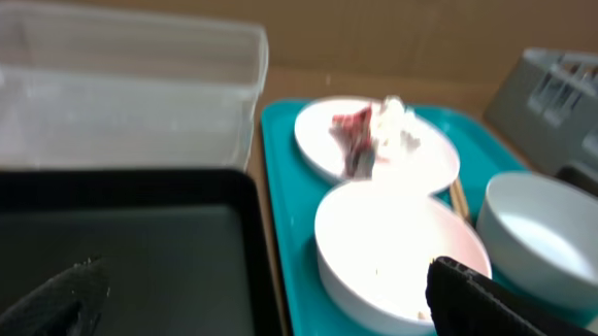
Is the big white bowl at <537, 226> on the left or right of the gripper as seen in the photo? Right
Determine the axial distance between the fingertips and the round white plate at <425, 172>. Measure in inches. ~10 inches
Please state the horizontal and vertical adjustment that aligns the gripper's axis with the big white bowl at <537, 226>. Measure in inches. 10 inches right, 5 inches down
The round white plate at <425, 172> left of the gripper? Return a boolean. False
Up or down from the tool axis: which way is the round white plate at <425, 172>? Down
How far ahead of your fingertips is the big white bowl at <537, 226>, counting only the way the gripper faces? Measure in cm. ~18 centimetres
